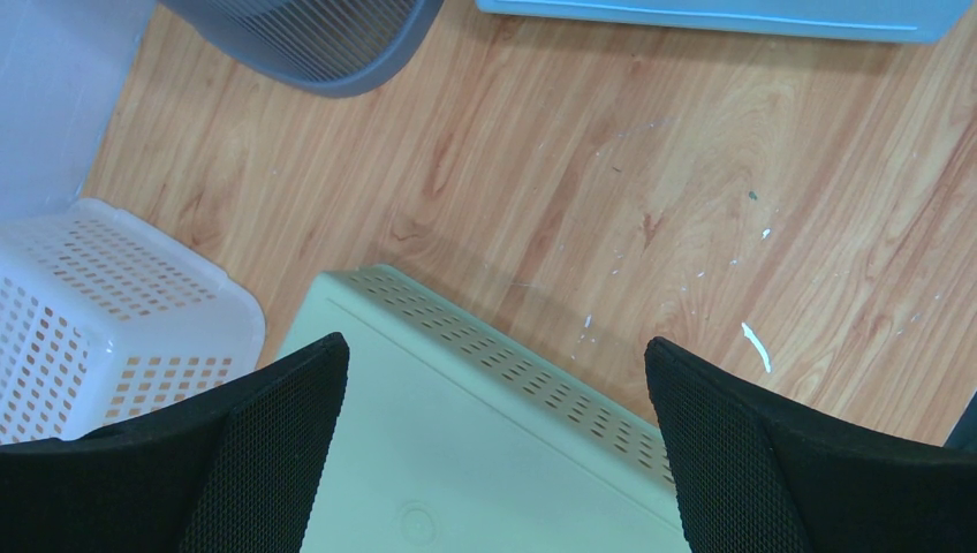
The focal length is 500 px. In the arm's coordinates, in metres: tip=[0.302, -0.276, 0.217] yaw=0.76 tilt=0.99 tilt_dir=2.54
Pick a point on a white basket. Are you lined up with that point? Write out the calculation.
White basket: pixel (134, 327)
Spot straight below the gripper: (586, 333)
Gap right in the picture: about -0.303 m
Gap up in the picture: about -0.003 m
Picture right, in the arm's axes = (cos(yaw), sin(yaw)) = (cos(0.76), sin(0.76)) = (0.725, 0.689)
Picture up, in the arm's axes = (-sin(yaw), cos(yaw)) = (-0.689, 0.725)
Move = gap right * picture right + gap up * picture up = -0.303 * (0.725, 0.689) + (-0.003) * (-0.689, 0.725) = (-0.218, -0.211) m
New position = tip + move = (0.302, -0.276) + (-0.218, -0.211) = (0.084, -0.487) m
Distance to move = sqrt((-0.218)^2 + (-0.211)^2) = 0.303 m
Lined up (within 0.02 m)? 0.303 >= 0.02, so no
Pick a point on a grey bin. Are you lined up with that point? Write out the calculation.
Grey bin: pixel (327, 45)
Spot straight below the gripper: (586, 333)
Gap right in the picture: about -0.170 m
Gap up in the picture: about 0.196 m
Picture right, in the arm's axes = (cos(yaw), sin(yaw)) = (cos(0.76), sin(0.76)) = (0.725, 0.689)
Picture up, in the arm's axes = (-sin(yaw), cos(yaw)) = (-0.689, 0.725)
Move = gap right * picture right + gap up * picture up = -0.170 * (0.725, 0.689) + 0.196 * (-0.689, 0.725) = (-0.258, 0.025) m
New position = tip + move = (0.302, -0.276) + (-0.258, 0.025) = (0.044, -0.251) m
Distance to move = sqrt((-0.258)^2 + 0.025^2) = 0.259 m
Lined up (within 0.02 m)? 0.259 >= 0.02, so no
